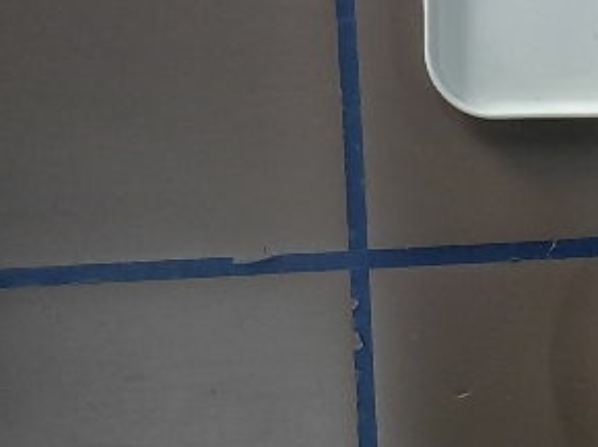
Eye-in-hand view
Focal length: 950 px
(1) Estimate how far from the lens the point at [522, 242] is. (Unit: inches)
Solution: The camera is 19.1in from the point at [522, 242].
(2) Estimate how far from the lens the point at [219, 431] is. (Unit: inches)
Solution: The camera is 19.8in from the point at [219, 431].
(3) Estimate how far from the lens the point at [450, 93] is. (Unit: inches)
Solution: The camera is 18.9in from the point at [450, 93].
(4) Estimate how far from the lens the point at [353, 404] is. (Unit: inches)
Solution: The camera is 19.5in from the point at [353, 404].
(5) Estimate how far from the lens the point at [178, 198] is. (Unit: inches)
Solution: The camera is 19.8in from the point at [178, 198].
